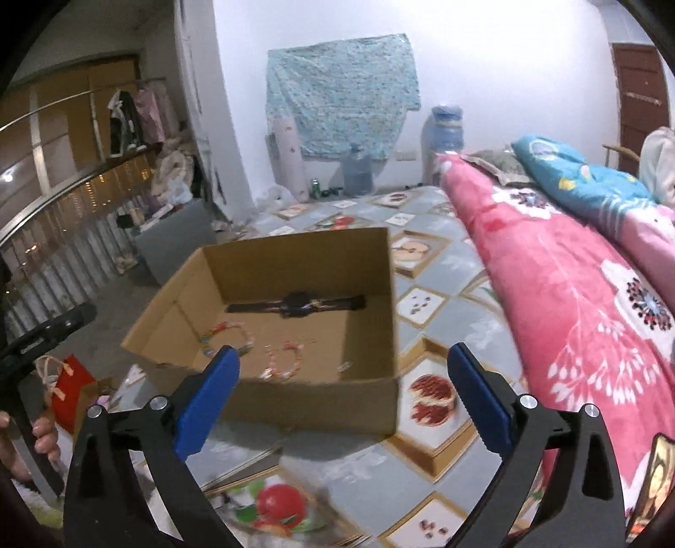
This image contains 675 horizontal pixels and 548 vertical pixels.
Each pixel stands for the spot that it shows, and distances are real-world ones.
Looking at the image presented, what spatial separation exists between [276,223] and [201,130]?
1646mm

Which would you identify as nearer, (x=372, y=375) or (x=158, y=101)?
(x=372, y=375)

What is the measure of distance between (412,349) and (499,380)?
0.231 meters

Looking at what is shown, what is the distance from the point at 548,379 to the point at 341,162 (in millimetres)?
2254

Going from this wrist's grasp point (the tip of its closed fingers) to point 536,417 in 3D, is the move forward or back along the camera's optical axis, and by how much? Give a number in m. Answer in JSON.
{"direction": "back", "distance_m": 0.078}

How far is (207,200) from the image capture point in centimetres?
191.3

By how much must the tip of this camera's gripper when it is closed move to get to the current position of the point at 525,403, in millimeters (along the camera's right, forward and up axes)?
(54, -71, -2)

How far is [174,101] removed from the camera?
170.4 cm

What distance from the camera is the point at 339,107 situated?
1847mm

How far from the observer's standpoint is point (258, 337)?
13.69 inches

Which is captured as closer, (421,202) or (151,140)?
(421,202)

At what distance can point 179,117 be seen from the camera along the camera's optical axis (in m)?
1.821

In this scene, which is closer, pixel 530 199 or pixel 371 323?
pixel 371 323

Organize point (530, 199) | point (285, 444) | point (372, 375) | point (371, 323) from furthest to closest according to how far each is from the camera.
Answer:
point (530, 199)
point (371, 323)
point (372, 375)
point (285, 444)

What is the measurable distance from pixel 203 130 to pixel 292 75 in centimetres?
89.0

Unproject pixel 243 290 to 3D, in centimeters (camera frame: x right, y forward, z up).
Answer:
(-17.0, 41.0, -2.2)

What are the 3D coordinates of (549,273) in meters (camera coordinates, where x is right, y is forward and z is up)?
(0.304, 0.299, 0.006)

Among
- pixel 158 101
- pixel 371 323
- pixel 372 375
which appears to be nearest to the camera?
pixel 372 375

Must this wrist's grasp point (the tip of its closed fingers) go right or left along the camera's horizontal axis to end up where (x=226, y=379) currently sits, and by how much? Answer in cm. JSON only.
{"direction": "left", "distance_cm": 4.8}

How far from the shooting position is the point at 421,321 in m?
0.325

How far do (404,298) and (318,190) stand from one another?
205.7cm

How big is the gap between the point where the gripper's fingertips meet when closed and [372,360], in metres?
0.179

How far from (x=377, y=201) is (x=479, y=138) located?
173.5cm

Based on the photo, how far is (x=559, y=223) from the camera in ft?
1.374

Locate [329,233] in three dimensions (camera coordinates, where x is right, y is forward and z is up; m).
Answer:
(-0.020, 0.338, 0.058)

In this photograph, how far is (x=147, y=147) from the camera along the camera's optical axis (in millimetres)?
1754

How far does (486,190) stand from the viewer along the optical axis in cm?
57.7
